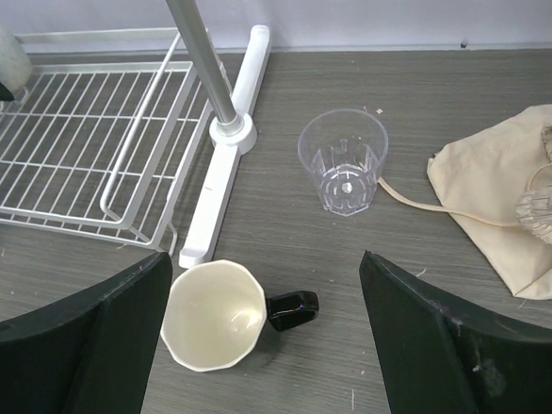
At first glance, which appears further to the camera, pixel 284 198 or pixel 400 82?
pixel 400 82

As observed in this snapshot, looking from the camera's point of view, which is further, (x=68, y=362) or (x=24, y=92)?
(x=24, y=92)

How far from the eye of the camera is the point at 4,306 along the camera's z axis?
1.472ft

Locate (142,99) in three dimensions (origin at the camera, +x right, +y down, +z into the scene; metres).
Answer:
(-0.202, -0.163, 0.560)

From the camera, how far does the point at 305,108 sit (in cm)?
49.2

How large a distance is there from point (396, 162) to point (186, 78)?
0.829 ft

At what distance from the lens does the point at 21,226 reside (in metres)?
0.505

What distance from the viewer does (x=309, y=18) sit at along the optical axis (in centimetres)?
52.4

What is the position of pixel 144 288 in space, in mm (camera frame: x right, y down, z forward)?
(-43, 26, 119)

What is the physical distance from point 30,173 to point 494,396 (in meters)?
0.636

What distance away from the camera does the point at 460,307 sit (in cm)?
8.8

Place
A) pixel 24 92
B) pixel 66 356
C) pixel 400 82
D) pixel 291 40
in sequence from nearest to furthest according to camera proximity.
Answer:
pixel 66 356
pixel 400 82
pixel 291 40
pixel 24 92

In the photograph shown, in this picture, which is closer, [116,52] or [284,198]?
[284,198]

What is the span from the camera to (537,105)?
0.425 metres

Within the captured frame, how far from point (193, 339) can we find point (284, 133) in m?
0.284

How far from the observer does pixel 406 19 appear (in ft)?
1.629

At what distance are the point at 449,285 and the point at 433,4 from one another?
13.83 inches

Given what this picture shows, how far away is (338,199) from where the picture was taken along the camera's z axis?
1.253 feet

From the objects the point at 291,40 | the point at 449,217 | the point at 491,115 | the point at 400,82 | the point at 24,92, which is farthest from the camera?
the point at 24,92

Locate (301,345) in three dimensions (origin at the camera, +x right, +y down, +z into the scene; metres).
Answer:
(0.025, 0.135, 0.357)

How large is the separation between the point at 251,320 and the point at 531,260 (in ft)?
0.893

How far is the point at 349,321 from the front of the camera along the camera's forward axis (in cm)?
35.8

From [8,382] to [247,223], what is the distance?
374 mm
